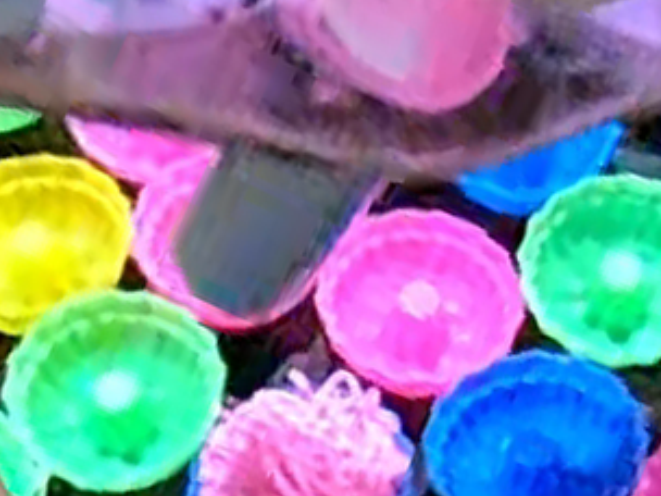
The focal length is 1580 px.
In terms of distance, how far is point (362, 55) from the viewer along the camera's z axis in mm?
294

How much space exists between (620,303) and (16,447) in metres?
0.19

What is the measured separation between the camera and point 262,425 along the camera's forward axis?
44.0cm

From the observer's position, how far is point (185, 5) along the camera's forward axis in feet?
0.93

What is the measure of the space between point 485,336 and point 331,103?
8.44 inches

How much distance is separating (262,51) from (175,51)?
0.02 meters

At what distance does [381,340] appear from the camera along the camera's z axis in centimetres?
49.6

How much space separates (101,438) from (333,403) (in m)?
0.07

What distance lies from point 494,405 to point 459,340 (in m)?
0.04

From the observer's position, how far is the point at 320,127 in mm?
284

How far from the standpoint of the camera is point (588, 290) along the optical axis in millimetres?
499

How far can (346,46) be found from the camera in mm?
293

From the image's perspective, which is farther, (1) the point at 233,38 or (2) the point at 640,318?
(2) the point at 640,318

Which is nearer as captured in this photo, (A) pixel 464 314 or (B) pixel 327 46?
(B) pixel 327 46

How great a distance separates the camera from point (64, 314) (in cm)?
47.0

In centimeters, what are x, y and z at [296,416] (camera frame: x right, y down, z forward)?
(-1.0, 4.7, 44.3)

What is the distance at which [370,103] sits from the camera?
292 millimetres

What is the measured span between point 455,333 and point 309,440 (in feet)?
0.26

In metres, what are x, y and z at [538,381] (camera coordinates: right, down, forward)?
(0.061, 0.039, 0.461)

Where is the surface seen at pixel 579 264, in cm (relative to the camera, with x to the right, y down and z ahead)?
(7.9, 0.5, 50.1)

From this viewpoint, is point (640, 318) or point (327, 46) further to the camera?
point (640, 318)
